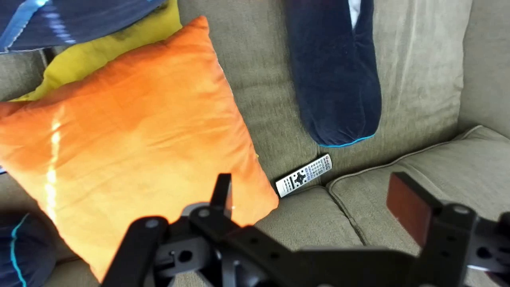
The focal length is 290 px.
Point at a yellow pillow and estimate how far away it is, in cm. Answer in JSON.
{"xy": [85, 56], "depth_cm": 54.2}
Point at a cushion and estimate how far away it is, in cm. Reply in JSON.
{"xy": [459, 168], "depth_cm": 90.2}
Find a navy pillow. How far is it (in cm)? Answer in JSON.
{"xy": [337, 87], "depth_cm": 66.0}
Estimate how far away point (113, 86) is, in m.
0.43
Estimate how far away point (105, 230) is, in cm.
46.5
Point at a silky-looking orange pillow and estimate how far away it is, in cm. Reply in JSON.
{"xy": [119, 148], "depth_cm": 43.3}
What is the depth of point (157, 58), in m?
0.44
